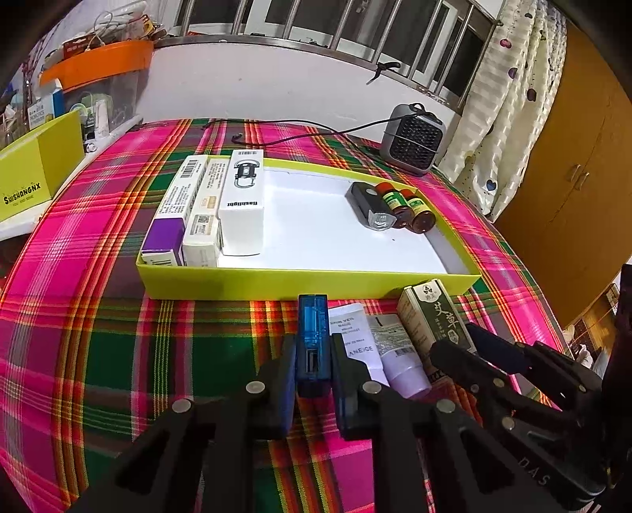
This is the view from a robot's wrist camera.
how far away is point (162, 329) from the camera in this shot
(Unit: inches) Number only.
5.0

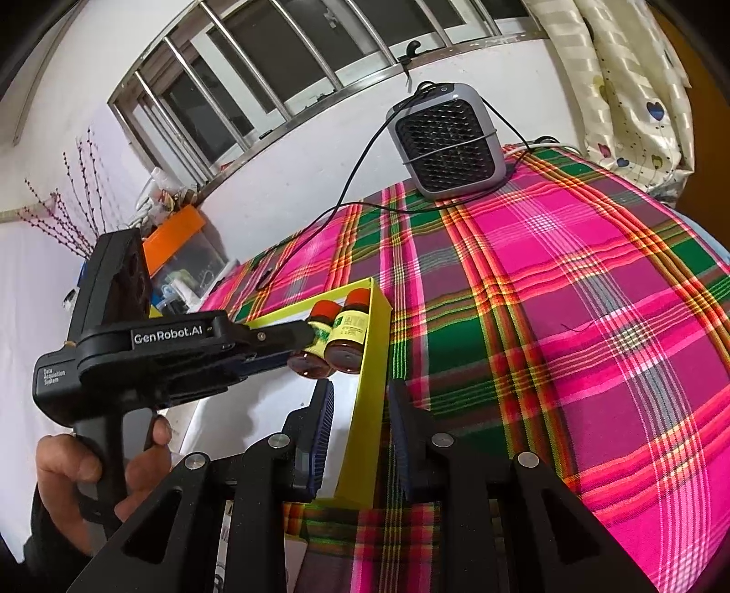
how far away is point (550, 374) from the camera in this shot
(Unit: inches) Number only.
4.7

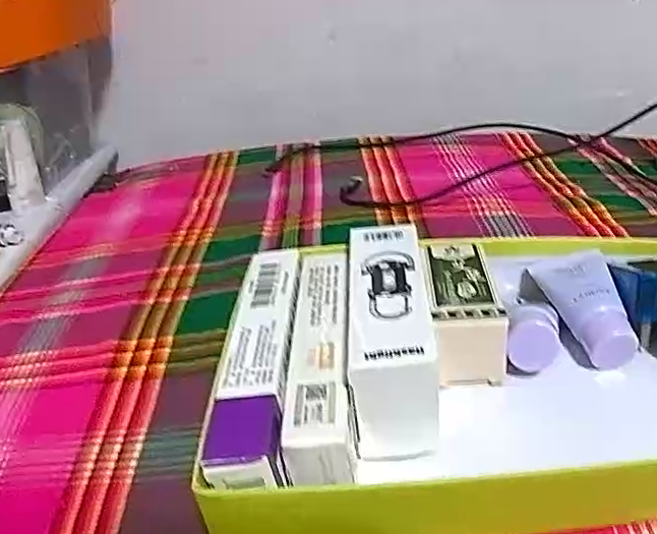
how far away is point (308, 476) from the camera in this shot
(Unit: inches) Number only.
7.5

